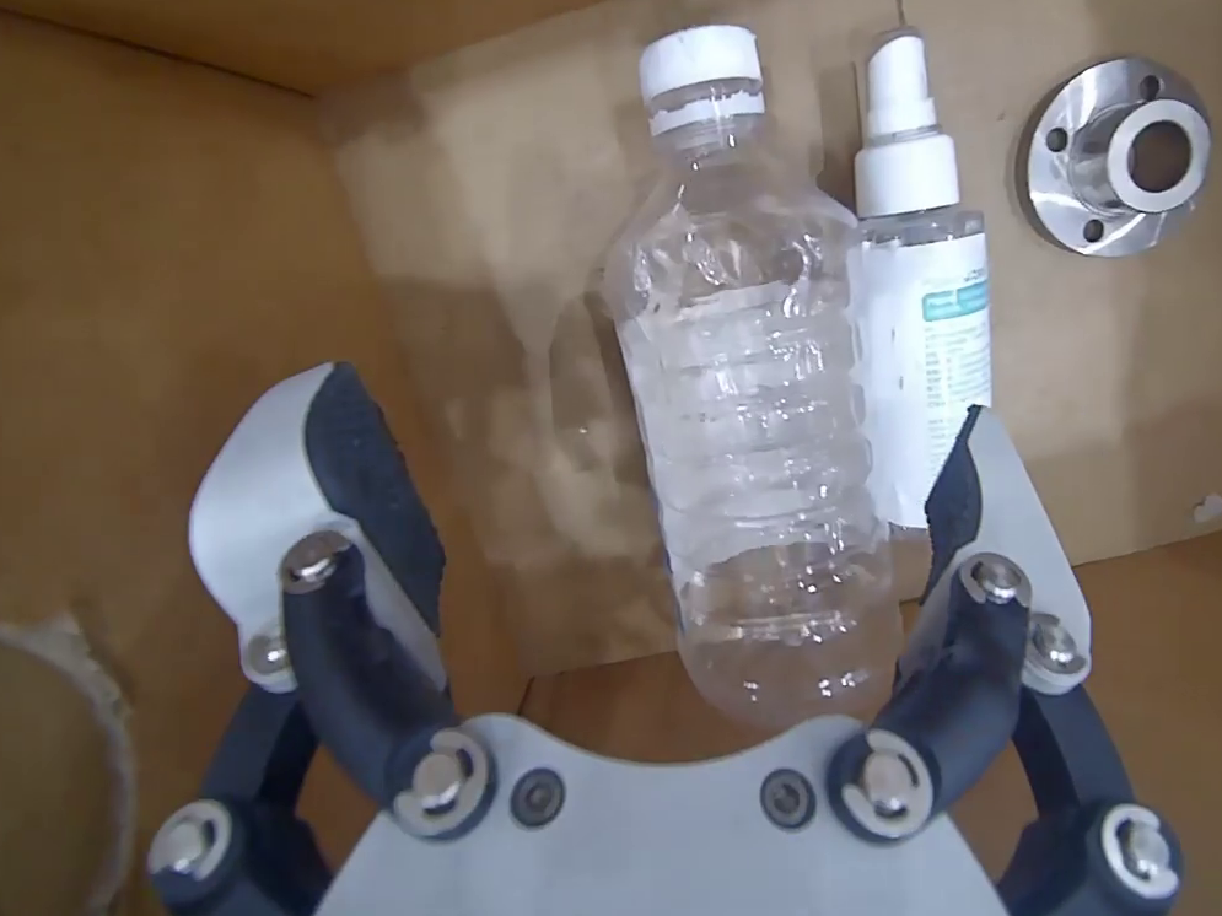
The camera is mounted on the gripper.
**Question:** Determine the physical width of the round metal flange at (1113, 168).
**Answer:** Roughly 5.0 centimeters.

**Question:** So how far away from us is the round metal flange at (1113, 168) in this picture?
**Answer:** Maybe 16.0 centimeters.

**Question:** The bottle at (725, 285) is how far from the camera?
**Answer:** Maybe 14.1 centimeters.

